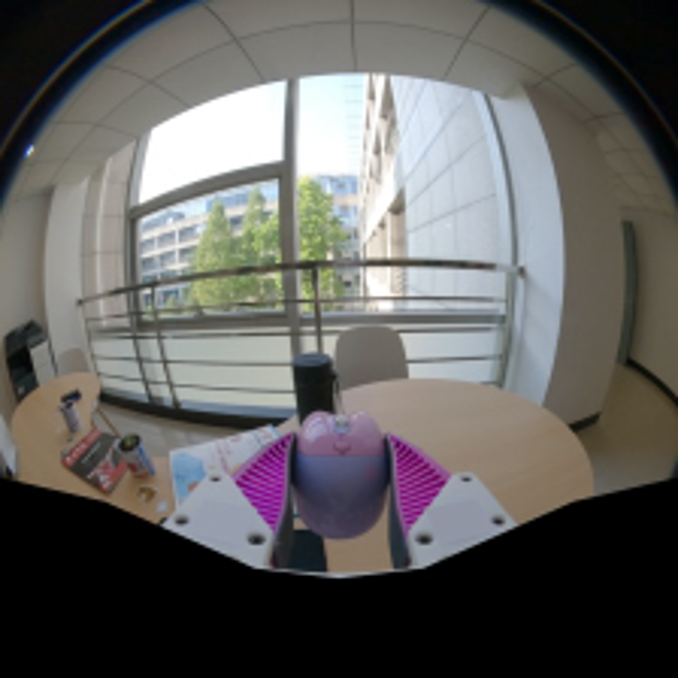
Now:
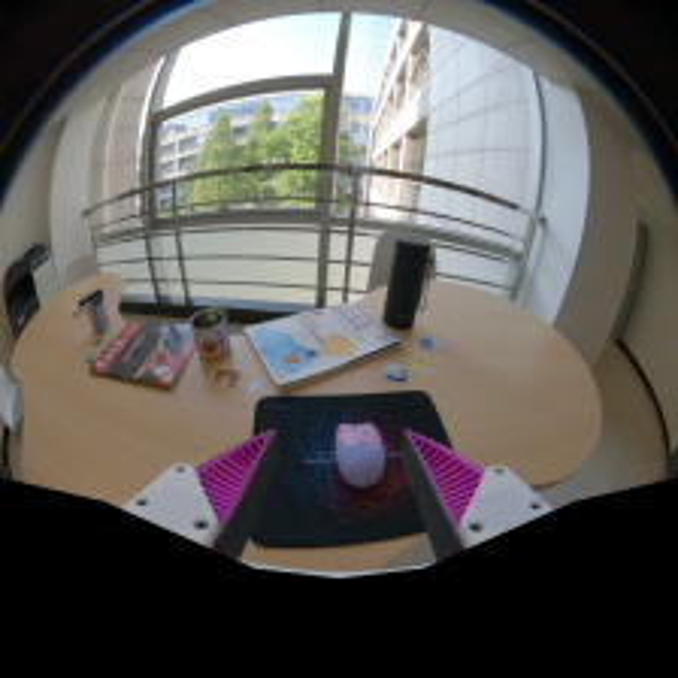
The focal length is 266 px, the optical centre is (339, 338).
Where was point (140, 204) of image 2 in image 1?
[126, 303]
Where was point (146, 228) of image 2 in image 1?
[133, 328]
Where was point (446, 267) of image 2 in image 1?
[426, 352]
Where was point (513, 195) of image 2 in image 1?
[488, 252]
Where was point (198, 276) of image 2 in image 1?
[183, 381]
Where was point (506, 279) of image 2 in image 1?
[495, 348]
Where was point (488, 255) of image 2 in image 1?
[474, 327]
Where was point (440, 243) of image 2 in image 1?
[415, 327]
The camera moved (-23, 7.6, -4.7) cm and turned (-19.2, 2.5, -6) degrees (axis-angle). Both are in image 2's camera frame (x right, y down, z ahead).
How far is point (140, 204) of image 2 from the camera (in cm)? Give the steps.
Match in image 1: (126, 303)
Lens distortion: too large to triangulate
Depth ≈ 148.9 cm
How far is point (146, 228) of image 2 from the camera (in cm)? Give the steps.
Match in image 1: (133, 328)
Lens distortion: too large to triangulate
Depth ≈ 161.8 cm
